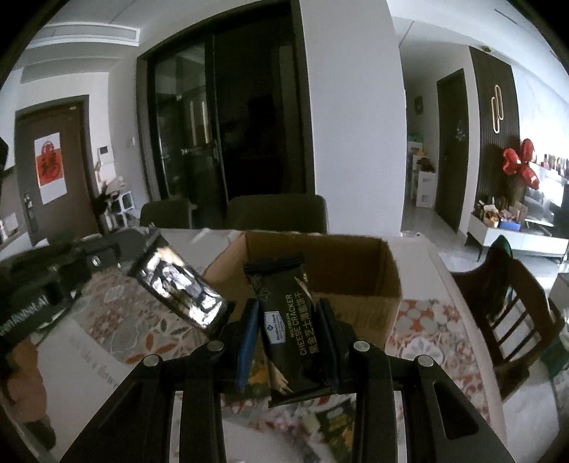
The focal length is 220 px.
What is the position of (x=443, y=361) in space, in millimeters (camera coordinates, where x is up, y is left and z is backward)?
(-183, -246, -246)

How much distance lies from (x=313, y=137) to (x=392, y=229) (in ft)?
2.66

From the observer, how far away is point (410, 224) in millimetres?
2494

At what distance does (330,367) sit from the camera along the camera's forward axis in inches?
2.90

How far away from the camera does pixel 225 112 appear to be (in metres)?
1.40

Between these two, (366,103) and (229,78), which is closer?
(366,103)

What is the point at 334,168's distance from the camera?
129.4cm

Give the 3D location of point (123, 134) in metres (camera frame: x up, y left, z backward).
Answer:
(1.093, 1.620, -1.504)

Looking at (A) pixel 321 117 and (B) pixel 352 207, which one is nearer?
(A) pixel 321 117

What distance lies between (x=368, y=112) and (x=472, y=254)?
1856 millimetres

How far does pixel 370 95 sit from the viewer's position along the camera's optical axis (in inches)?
40.25

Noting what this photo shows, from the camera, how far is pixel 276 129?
1.43m

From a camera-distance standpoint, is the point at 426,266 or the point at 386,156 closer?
the point at 426,266

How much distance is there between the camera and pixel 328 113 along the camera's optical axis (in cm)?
114.0

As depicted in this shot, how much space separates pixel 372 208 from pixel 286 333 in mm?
1405

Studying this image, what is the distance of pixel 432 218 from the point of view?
2634 millimetres

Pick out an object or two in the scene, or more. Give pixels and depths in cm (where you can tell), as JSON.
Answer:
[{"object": "shiny dark snack packet", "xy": [178, 285]}, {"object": "black cheese cracker packet", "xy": [288, 331], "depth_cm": 10.1}, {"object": "wooden chair", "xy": [512, 303]}, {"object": "open cardboard box", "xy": [356, 281], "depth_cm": 35.0}]

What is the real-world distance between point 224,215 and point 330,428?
1.77 m
